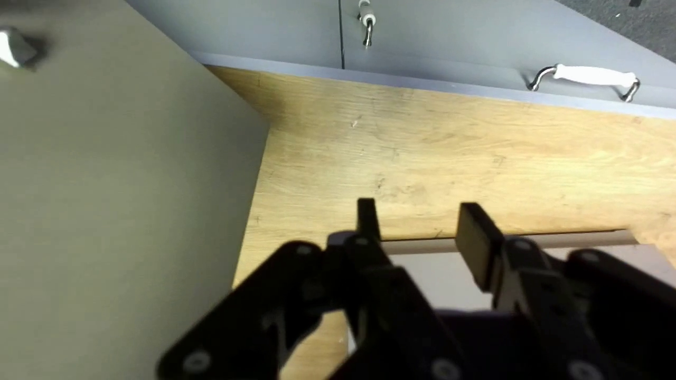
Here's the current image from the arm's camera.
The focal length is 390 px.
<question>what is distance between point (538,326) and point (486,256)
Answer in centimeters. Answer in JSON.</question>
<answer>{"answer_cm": 5.5}</answer>
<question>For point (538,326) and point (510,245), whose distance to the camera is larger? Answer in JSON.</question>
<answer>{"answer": "point (510,245)"}</answer>
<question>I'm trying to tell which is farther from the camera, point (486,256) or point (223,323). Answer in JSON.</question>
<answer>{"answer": "point (486,256)"}</answer>
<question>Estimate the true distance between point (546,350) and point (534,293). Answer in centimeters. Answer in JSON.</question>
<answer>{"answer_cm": 2.0}</answer>
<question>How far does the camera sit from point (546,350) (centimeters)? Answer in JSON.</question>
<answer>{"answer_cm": 7.6}</answer>
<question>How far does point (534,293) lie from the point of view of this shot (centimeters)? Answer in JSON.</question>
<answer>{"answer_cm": 9.4}</answer>
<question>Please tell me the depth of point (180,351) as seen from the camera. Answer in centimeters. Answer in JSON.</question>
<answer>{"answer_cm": 8.0}</answer>
